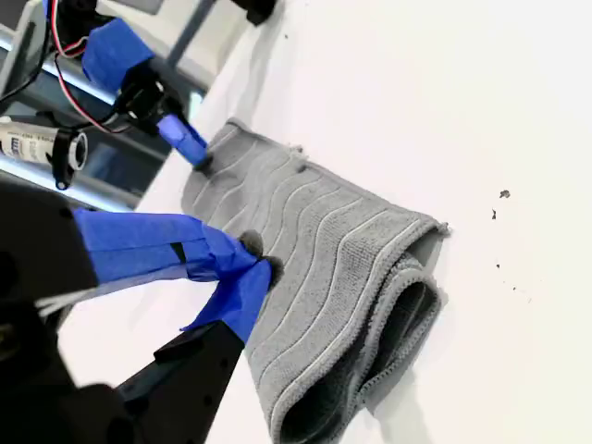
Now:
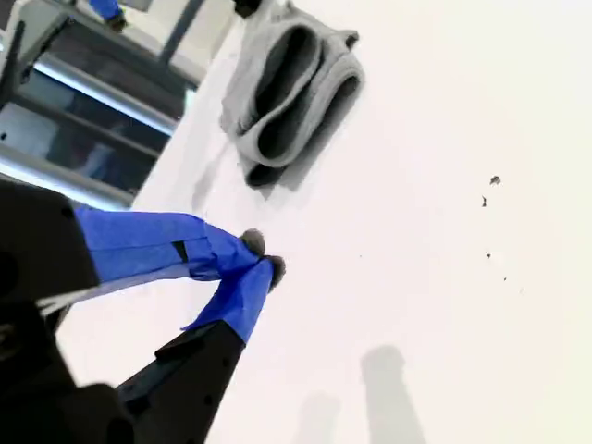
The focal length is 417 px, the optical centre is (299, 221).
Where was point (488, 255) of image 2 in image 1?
[498, 265]
